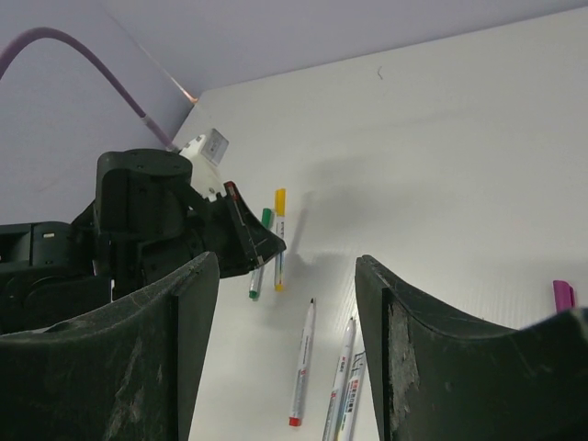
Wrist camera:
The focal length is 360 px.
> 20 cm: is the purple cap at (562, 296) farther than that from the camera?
Yes
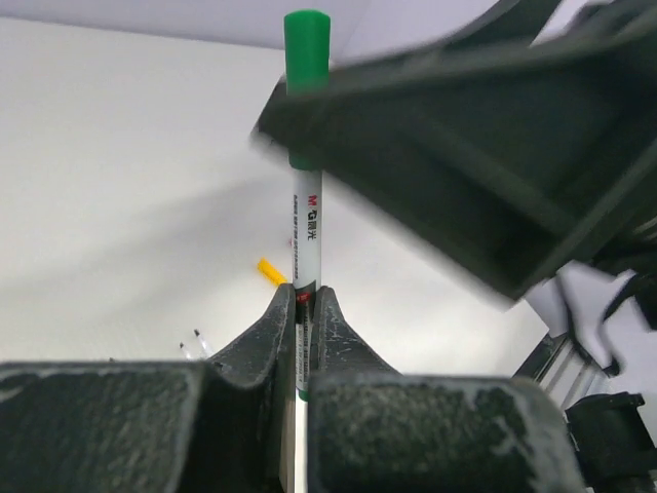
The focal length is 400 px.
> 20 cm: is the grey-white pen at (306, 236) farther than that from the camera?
No
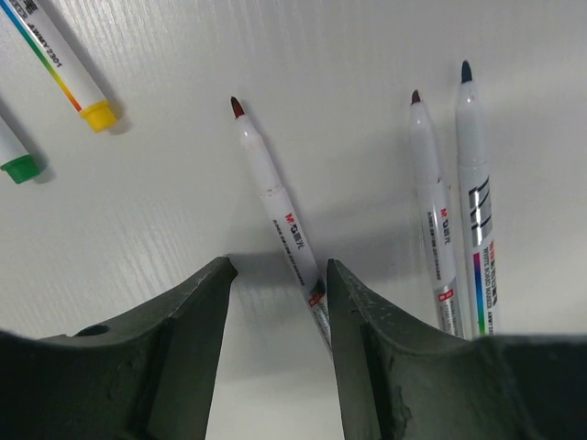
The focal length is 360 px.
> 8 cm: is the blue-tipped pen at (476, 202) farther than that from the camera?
Yes
